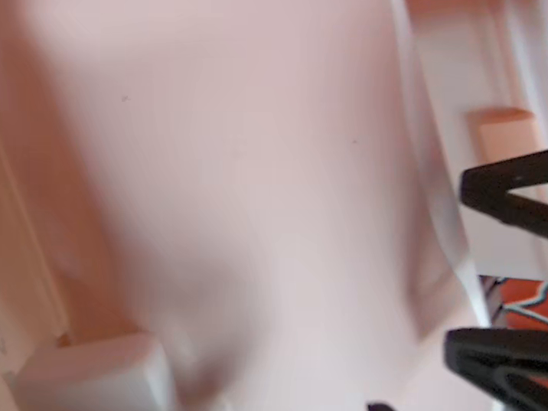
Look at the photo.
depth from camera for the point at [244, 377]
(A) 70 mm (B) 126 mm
B
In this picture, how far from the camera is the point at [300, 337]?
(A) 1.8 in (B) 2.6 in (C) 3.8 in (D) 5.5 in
D
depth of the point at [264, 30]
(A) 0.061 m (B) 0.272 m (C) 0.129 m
C
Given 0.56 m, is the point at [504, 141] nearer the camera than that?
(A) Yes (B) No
A
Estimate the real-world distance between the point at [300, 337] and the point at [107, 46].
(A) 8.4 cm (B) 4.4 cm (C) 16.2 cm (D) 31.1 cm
A
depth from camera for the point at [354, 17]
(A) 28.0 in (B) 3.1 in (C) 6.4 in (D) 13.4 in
C
